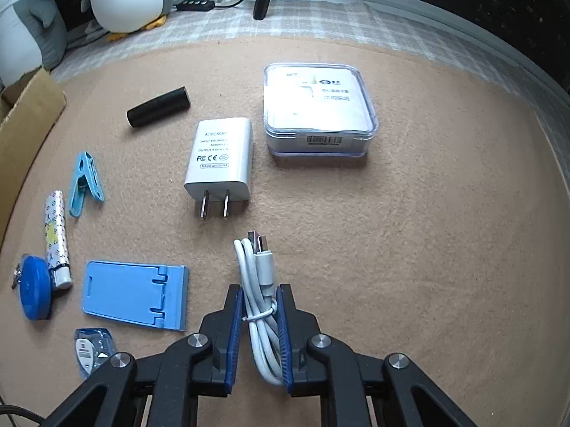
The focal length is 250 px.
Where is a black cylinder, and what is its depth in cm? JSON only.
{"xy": [171, 102], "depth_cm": 17.2}
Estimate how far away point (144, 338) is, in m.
0.13
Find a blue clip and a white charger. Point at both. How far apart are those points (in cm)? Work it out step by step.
Blue clip: pixel (85, 176), depth ≈ 15.8 cm
White charger: pixel (222, 148), depth ≈ 13.8 cm
Difference across the image ≈ 11.2 cm
Depth difference = 15.8 - 13.8 = 2.0 cm
Distance = sqrt(difference across the image^2 + depth difference^2) = sqrt(11.2^2 + 2.0^2) = 11.4 cm
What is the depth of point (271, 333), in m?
0.10
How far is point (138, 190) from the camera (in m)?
0.16
